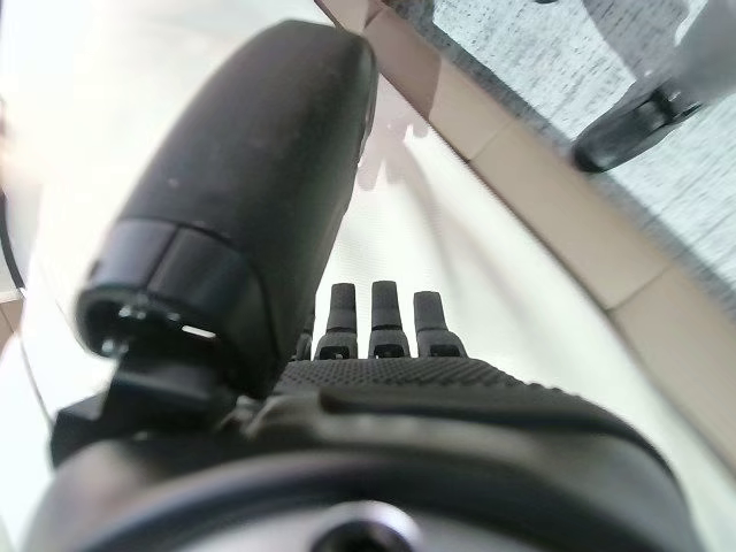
Guess how far point 510,259 is from the lens. Answer in a sentence.
The range from the camera to point 510,259 is 0.335 m.

Guess how far point 595,85 is from the lens. Answer in a sentence.
The range from the camera to point 595,85 is 0.602 m.

Guess how far point 473,253 is from the lens. Answer in a sentence.
The range from the camera to point 473,253 is 0.321 m.

Guess how far point 507,69 is from the lens. Answer in a sentence.
The range from the camera to point 507,69 is 0.667 m.

Guess how far point 487,115 is from the lens. Answer in a sentence.
The range from the camera to point 487,115 is 0.448 m.

Guess how far point 415,129 is from the lens. Answer in a sentence.
The range from the camera to point 415,129 is 0.388 m.

Please report the distance between the lens and point 374,268. Answer in a sentence.
Point 374,268 sits 0.317 m from the camera.

